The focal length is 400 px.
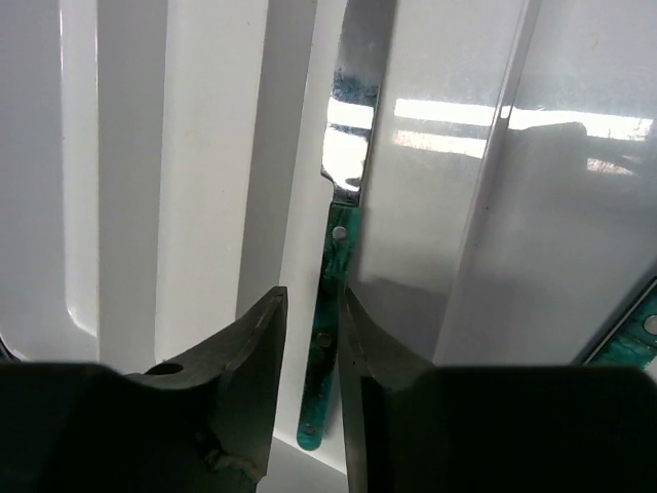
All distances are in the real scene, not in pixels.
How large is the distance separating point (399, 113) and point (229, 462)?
12.7 centimetres

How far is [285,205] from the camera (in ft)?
0.584

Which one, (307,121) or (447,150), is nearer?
(447,150)

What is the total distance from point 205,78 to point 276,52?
53 mm

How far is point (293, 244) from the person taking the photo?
182mm

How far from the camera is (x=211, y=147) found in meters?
0.192

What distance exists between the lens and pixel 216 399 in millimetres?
60

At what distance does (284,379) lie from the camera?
199mm

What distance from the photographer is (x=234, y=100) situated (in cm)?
18.1

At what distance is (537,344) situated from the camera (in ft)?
0.469

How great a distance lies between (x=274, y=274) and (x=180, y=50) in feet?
0.381

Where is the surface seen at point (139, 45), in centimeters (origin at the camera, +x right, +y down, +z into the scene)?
(-8.7, -9.5, 18.2)

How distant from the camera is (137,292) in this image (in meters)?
0.218

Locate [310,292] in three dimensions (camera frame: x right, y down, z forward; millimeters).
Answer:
(-8, 18, 182)

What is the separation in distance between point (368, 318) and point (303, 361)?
0.298 ft

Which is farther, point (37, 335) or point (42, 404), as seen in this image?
point (37, 335)

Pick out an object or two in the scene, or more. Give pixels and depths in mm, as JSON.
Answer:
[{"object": "teal-handled knife", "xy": [334, 267], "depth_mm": 158}]

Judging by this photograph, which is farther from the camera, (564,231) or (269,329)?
(564,231)
